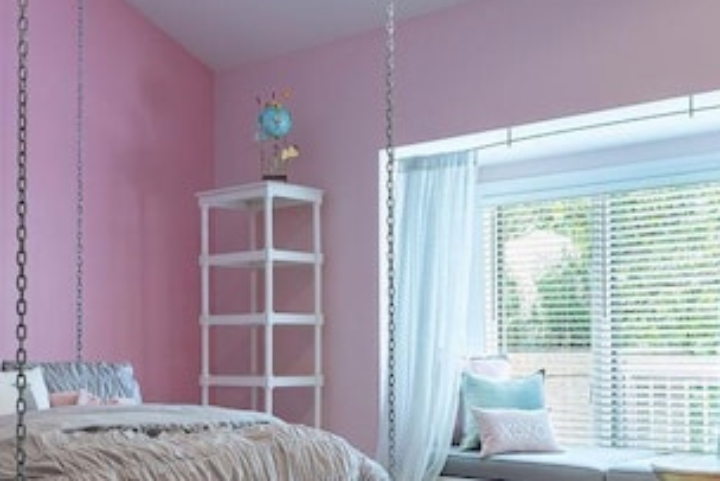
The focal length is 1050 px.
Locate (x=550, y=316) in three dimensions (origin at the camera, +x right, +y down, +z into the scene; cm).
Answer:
(105, 42, 584)

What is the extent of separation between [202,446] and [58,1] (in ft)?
10.7

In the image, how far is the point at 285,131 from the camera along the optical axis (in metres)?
5.54

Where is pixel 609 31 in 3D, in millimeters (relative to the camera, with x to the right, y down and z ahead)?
(1077, -893, 4731)

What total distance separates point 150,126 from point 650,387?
3084 millimetres

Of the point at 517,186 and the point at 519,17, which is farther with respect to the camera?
the point at 517,186

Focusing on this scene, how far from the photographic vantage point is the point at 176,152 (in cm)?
615

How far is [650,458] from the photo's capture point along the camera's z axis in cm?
484

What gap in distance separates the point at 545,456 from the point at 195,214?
2519mm

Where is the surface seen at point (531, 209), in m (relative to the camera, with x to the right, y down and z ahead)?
(0.96, -0.16, 5.98)

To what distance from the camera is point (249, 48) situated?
609 cm

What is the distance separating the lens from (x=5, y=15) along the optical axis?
17.7ft

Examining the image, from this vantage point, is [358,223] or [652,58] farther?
[358,223]

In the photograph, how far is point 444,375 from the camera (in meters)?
5.27

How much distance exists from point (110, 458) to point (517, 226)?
3.56m

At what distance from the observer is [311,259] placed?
5628mm

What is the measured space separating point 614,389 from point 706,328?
59cm

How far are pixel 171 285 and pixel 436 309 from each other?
1638mm

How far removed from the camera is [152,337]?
5.87m

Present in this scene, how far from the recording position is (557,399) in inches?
226
